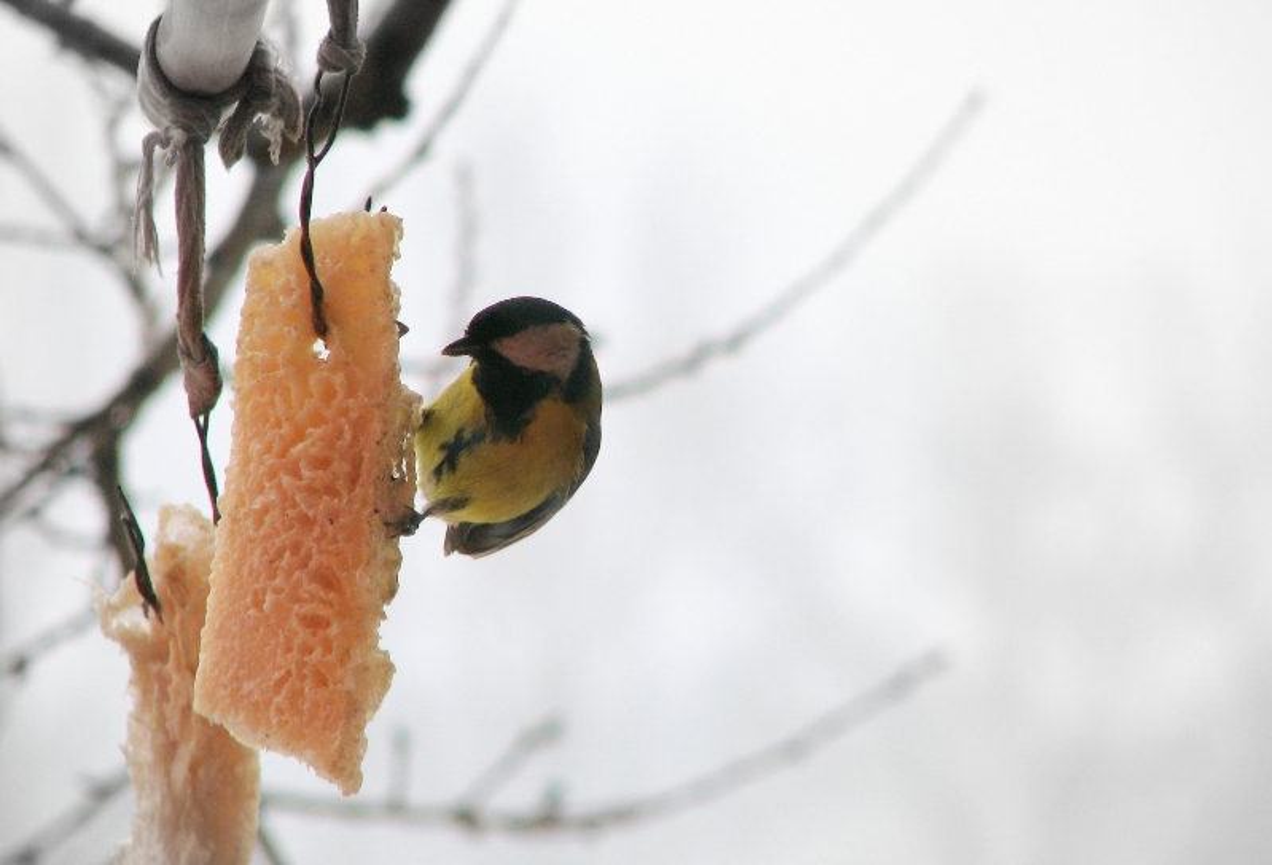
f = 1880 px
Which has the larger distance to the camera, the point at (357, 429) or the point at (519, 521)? The point at (519, 521)
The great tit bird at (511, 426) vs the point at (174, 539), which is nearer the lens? The point at (174, 539)
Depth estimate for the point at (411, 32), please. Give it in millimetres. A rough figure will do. About 645 millimeters
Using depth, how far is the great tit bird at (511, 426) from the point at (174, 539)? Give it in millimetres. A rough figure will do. About 163 millimeters
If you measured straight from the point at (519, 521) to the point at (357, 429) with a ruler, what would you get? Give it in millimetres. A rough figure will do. About 169 millimeters
